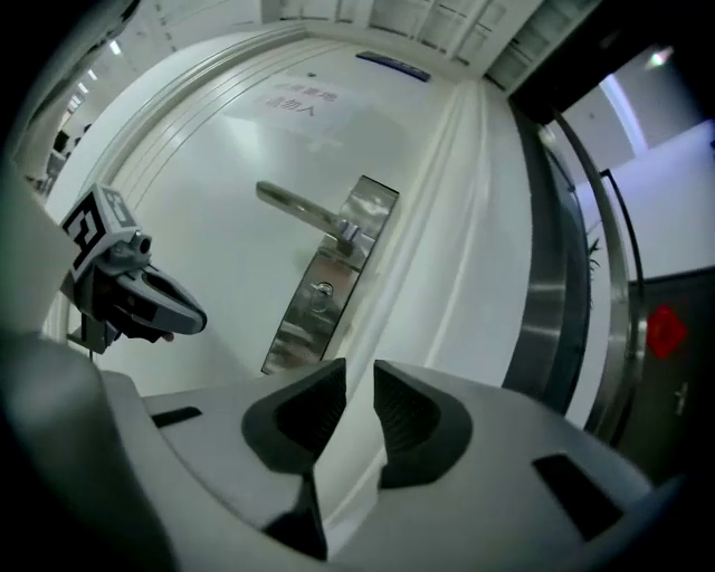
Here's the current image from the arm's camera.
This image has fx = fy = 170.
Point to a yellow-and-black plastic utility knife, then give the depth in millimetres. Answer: Can't see any yellow-and-black plastic utility knife
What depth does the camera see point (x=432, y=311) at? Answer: 194 millimeters
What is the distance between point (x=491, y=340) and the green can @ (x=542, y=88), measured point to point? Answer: Green can not found
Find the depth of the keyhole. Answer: 213 millimeters
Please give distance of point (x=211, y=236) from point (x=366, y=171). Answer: 272 millimeters
